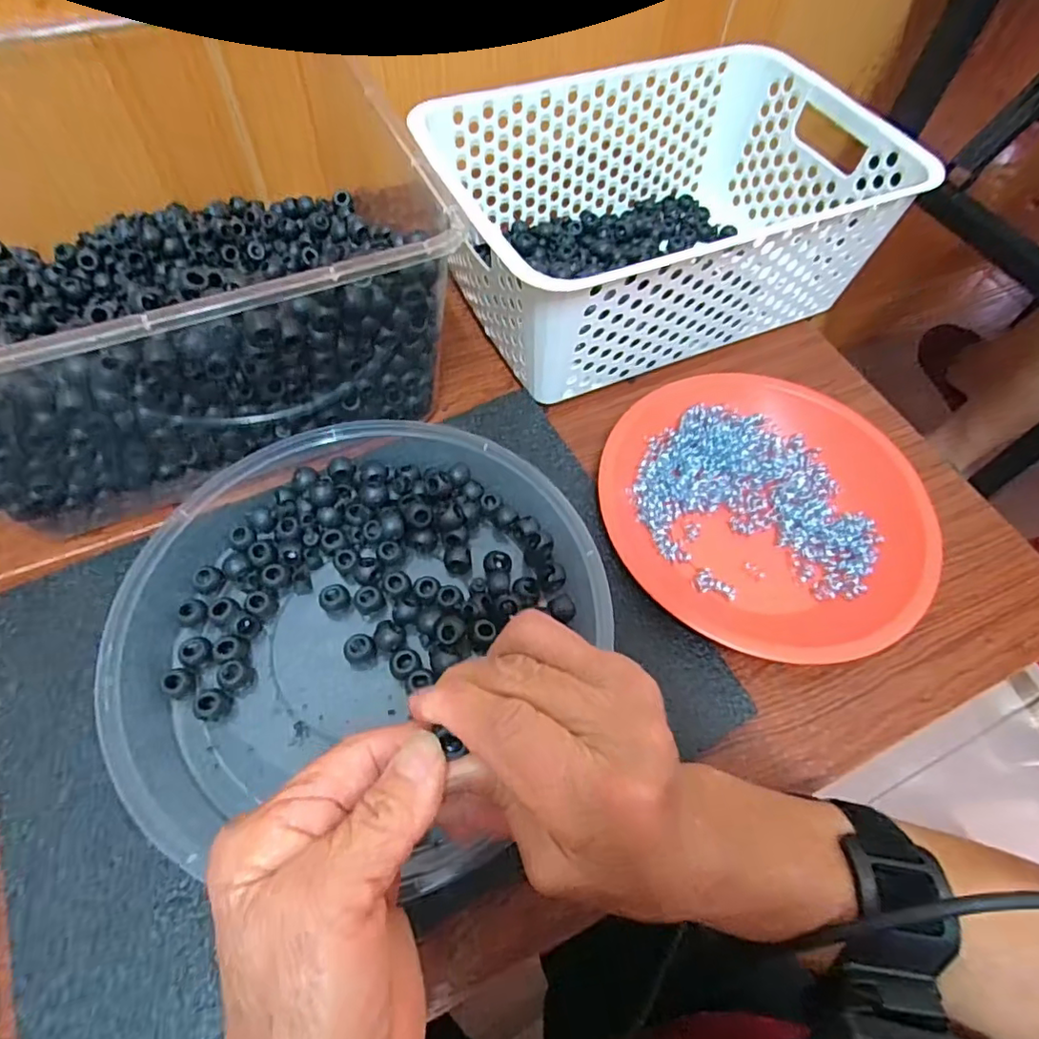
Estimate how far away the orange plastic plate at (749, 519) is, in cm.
35.9
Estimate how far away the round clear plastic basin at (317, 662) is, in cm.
29.7
